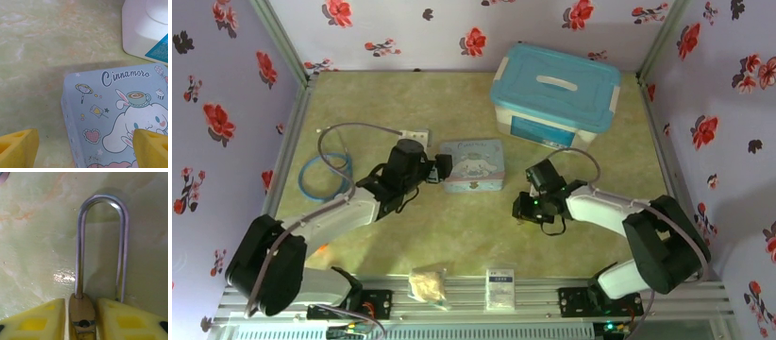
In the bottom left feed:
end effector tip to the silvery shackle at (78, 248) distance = 3.2 cm
